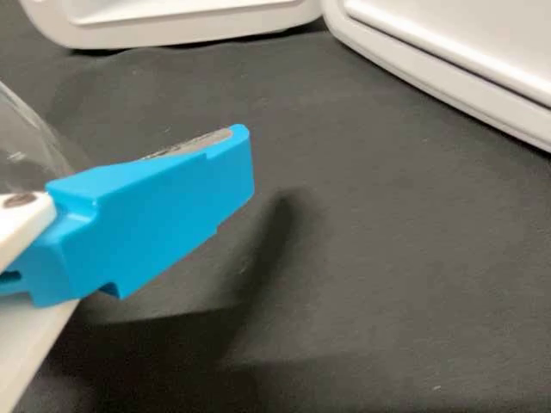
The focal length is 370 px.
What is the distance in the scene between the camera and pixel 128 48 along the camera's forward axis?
1.127 feet

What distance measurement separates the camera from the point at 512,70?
0.202m

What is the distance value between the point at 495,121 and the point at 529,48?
0.143 feet

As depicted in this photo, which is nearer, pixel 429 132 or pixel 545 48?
pixel 545 48

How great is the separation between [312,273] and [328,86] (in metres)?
0.164

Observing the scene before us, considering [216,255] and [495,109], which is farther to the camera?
[495,109]

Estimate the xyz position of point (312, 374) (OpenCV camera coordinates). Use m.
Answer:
(0.014, 0.059, 0.132)

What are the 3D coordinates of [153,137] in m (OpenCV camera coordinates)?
(-0.076, -0.045, 0.241)

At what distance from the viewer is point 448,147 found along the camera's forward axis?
0.218m

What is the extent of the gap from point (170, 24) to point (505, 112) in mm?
276

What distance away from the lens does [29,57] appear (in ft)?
1.099

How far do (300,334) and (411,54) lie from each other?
8.20 inches

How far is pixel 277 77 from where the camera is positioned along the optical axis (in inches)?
11.39

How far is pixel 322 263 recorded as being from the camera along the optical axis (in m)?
0.165

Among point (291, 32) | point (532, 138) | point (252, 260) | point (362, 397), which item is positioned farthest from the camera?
point (291, 32)

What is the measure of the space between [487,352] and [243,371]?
0.285ft

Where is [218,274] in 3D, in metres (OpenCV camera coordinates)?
(-0.023, 0.030, 0.164)

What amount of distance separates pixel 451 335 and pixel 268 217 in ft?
0.304

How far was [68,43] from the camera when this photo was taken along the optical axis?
13.14 inches

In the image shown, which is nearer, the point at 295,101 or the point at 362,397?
the point at 362,397

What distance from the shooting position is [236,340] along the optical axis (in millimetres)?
142

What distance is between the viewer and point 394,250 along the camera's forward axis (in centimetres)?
16.8

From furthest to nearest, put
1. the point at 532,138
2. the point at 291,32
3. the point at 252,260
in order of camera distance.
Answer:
1. the point at 291,32
2. the point at 532,138
3. the point at 252,260
